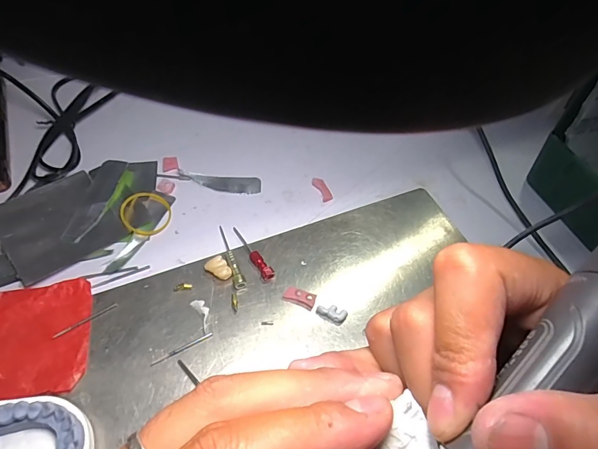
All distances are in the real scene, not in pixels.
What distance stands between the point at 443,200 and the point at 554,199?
0.105 meters

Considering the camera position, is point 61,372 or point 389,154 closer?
point 61,372

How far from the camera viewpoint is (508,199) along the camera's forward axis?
0.351m

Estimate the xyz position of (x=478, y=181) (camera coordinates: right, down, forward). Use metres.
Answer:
(0.181, -0.043, 0.377)

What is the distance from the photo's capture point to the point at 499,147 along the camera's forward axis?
0.412m

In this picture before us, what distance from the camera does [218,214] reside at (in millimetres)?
342

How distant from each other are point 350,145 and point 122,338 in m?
0.283

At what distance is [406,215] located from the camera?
351mm

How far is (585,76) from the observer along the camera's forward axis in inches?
12.23

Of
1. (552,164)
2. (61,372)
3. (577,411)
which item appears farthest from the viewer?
(552,164)

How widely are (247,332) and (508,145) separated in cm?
33.5

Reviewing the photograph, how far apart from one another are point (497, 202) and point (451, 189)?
4.4cm

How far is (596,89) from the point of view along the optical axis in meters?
0.301

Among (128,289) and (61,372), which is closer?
(61,372)

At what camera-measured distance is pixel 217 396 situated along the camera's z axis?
0.370ft

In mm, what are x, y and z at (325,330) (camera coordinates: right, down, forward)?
(20, 78, 282)

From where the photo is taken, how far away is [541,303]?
0.391ft

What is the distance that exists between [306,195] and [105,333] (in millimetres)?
198

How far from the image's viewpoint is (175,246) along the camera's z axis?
0.321 meters

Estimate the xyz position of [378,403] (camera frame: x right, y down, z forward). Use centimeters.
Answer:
(2.3, 5.2, 11.0)

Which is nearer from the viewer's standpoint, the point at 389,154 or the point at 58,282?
the point at 58,282

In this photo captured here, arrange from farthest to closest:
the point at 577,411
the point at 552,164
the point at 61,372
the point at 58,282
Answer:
the point at 552,164, the point at 58,282, the point at 61,372, the point at 577,411

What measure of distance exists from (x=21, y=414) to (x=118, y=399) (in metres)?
0.052
